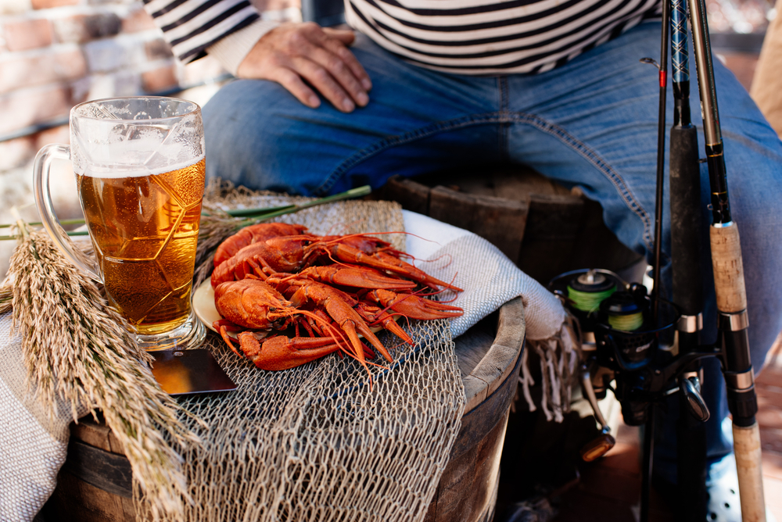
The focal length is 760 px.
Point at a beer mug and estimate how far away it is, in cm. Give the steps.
Position in the image: (137, 207)
Edges: (118, 99), (160, 348)
Span in pixels = √((160 − 118)² + (348 − 99)²) = 253 px
Physical span ≈ 16.4 cm
Depth = focal length × physical span ÷ span in pixels = 760 × 16.4 ÷ 253 = 49.3 cm
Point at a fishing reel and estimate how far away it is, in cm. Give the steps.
Position in the image: (622, 347)
Edges: (595, 269), (647, 419)
Span in pixels = √((647 − 595)² + (419 − 269)²) = 159 px
Physical span ≈ 13.1 cm
Depth = focal length × physical span ÷ span in pixels = 760 × 13.1 ÷ 159 = 62.6 cm
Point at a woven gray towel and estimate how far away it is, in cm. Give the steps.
Position in the image: (493, 293)
Edges: (406, 210), (572, 382)
Span in pixels = √((572 − 406)² + (382 − 210)²) = 239 px
Physical span ≈ 19.0 cm
Depth = focal length × physical span ÷ span in pixels = 760 × 19.0 ÷ 239 = 60.4 cm
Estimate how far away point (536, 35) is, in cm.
73.9
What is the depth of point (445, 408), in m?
0.46
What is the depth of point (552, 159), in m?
0.78
